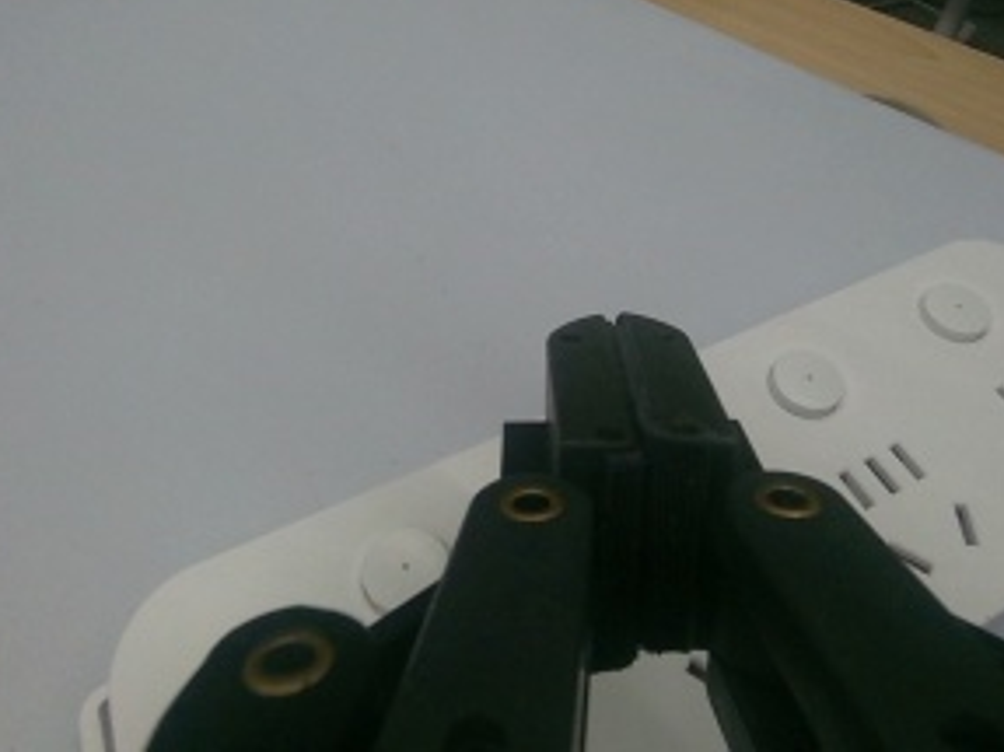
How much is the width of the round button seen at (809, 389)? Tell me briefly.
Approximately 0.6 in.
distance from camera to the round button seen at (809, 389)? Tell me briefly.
About 5.8 in.
